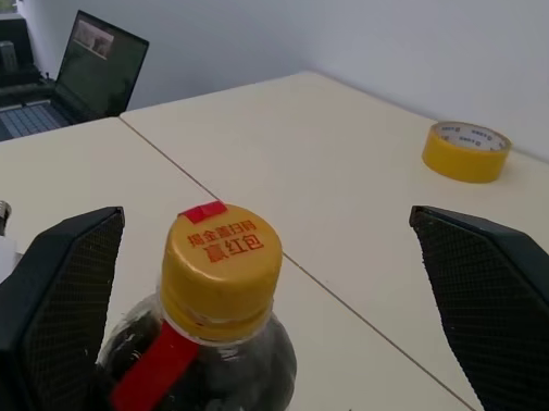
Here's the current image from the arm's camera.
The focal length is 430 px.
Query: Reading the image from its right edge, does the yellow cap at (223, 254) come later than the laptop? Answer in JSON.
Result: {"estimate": "no"}
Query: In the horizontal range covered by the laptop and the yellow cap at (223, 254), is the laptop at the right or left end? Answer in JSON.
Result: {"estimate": "left"}
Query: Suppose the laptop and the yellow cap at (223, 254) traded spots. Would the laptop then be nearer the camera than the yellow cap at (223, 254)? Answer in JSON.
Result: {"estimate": "yes"}
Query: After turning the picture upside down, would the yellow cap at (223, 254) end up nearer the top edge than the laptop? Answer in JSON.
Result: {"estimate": "yes"}
